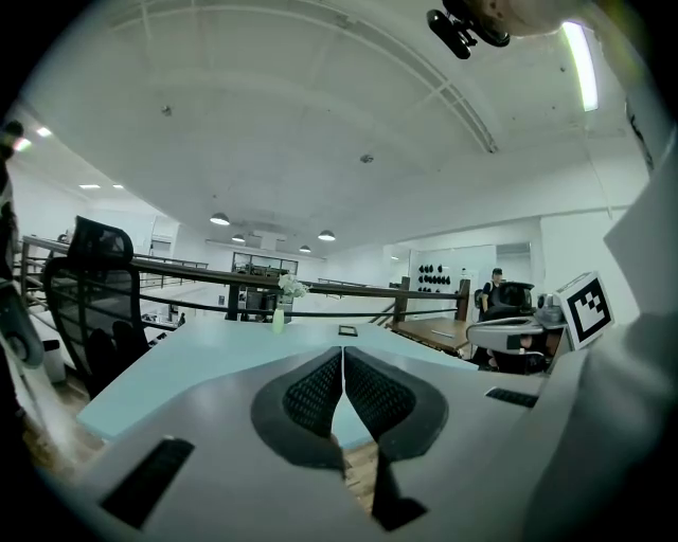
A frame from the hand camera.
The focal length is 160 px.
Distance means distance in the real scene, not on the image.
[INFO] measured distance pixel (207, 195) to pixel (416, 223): 5.75 m
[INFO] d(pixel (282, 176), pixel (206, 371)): 4.17 m
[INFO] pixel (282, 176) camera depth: 3.45 m
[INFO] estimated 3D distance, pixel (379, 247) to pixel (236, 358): 4.62 m
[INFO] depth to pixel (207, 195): 3.57 m
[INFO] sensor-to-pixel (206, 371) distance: 0.34 m
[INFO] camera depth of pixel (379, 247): 4.69 m
